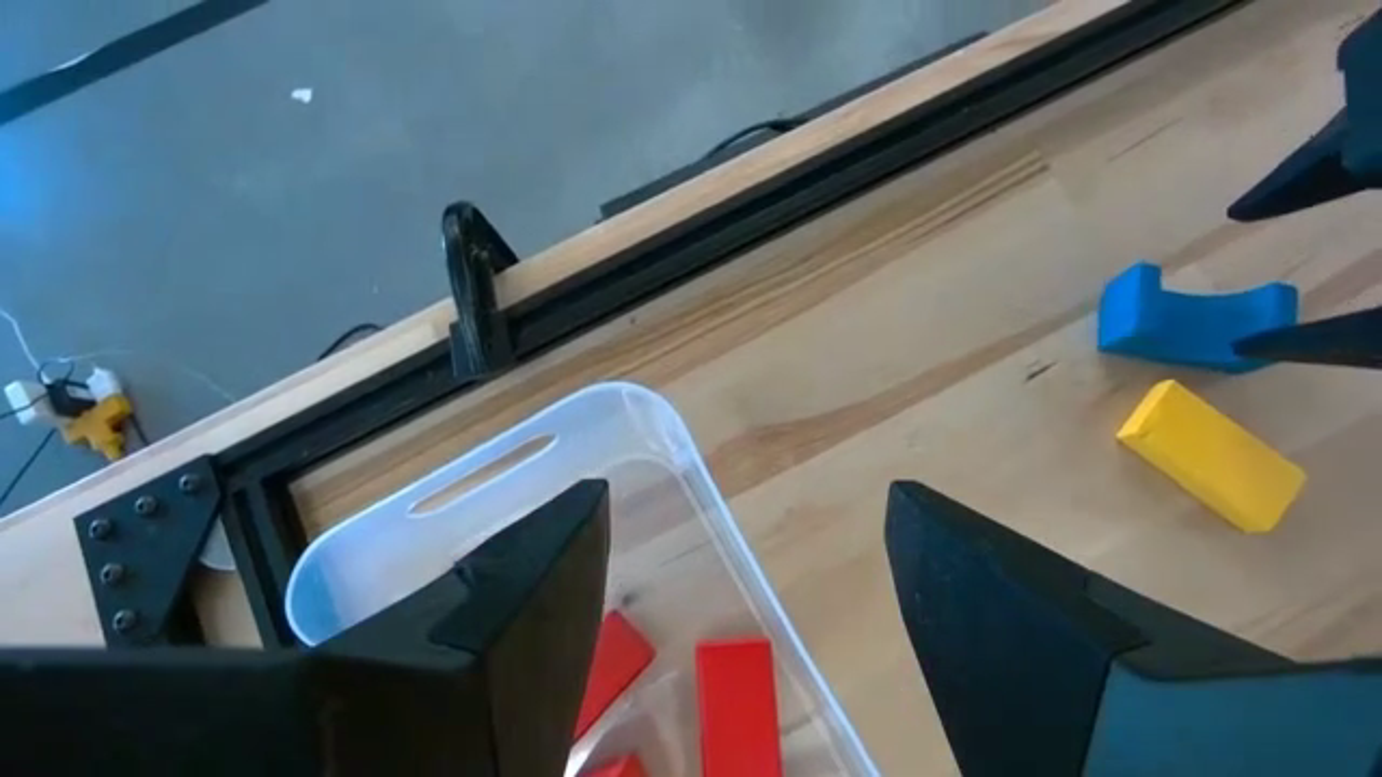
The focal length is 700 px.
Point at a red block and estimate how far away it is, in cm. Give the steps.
Pixel: (741, 745)
Edge pixels: (701, 711), (776, 706)
Apparent span = sqrt((776 - 701)^2 + (711 - 706)^2) = 75 px
Physical span ≈ 2.8 cm
Depth = focal length * physical span / apparent span = 700 * 2.8 / 75 = 26.1 cm
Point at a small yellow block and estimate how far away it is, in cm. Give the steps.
Pixel: (1182, 434)
Edge pixels: (1189, 490), (1235, 423)
Apparent span = sqrt((1235 - 1189)^2 + (490 - 423)^2) = 81 px
Physical span ≈ 3.2 cm
Depth = focal length * physical span / apparent span = 700 * 3.2 / 81 = 27.7 cm
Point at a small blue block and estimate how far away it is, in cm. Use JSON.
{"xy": [1173, 326], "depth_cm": 28.8}
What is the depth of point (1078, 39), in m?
0.320
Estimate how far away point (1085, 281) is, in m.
0.308
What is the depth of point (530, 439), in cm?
23.9
